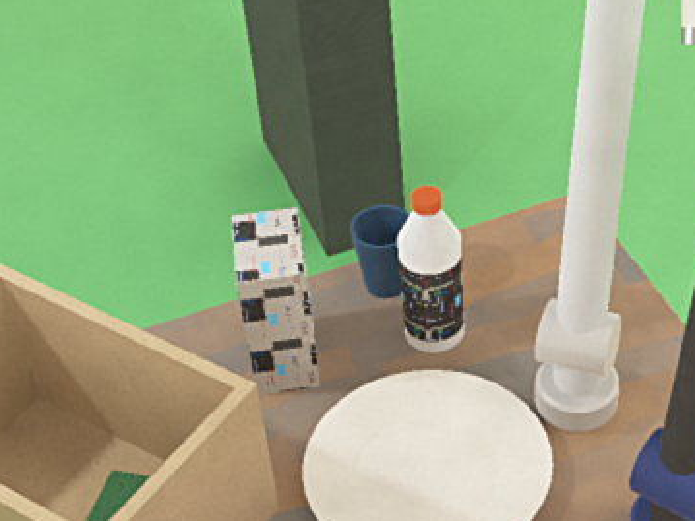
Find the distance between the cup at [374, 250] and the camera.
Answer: 1.49 metres
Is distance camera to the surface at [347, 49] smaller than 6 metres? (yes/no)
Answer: yes
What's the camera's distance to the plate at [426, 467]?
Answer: 1.37 metres
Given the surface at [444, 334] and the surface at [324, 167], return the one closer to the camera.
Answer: the surface at [444, 334]
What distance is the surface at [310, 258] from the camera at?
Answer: 2.79 metres
